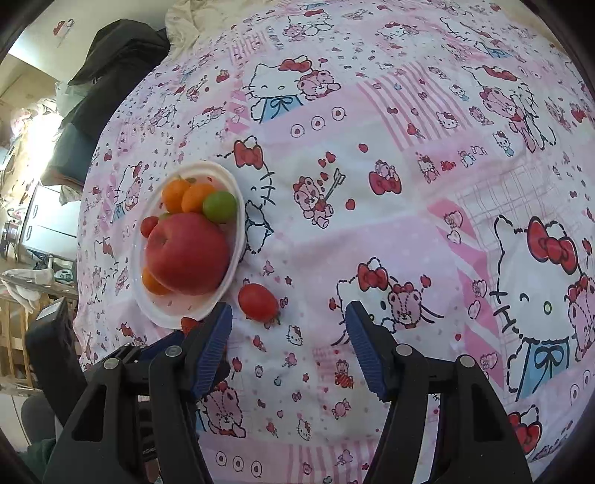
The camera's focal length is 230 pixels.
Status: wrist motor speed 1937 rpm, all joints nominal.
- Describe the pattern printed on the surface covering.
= Cartoon cats, bows and hearts
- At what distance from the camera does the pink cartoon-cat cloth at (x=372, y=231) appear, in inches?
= 6.5
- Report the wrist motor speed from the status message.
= The wrist motor speed is 1937 rpm.
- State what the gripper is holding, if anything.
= The gripper is not holding anything; its fingers are open.
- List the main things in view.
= A white plate of red, orange and green fruit, a small red fruit beside it, a cartoon-print cloth and two gripper fingers are in view.
